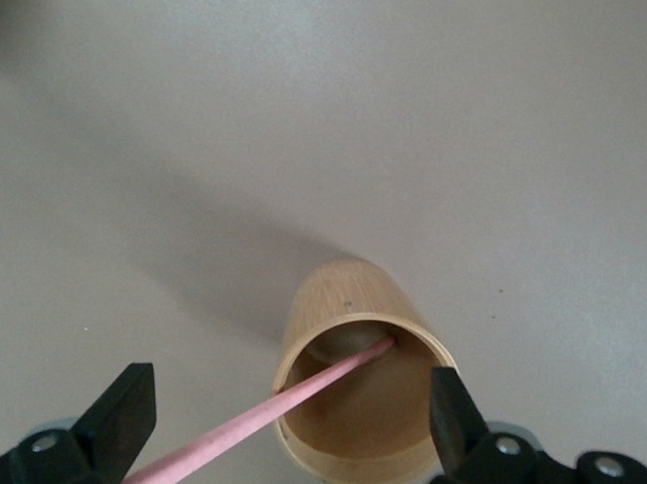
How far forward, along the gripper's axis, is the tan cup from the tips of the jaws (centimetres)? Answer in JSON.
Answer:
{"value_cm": 6.5}
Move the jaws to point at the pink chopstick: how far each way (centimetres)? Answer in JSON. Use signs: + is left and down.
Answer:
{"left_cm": 2.9, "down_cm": 0.1}
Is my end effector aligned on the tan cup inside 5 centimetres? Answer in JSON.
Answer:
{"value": false}
